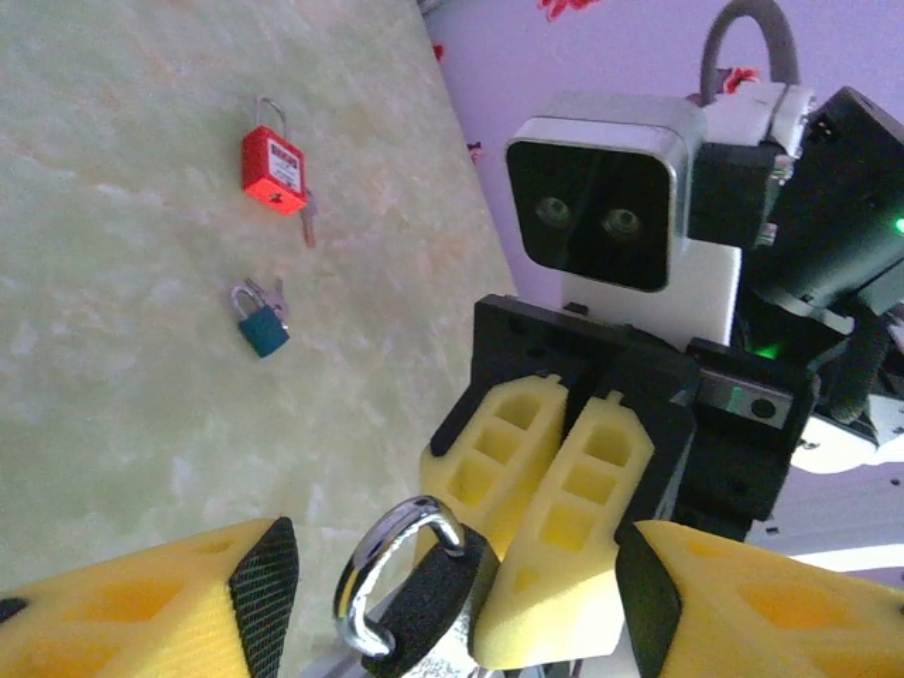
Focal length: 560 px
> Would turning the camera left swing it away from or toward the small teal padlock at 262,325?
toward
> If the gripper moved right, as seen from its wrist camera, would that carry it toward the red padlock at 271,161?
no
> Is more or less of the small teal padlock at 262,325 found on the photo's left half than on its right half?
more
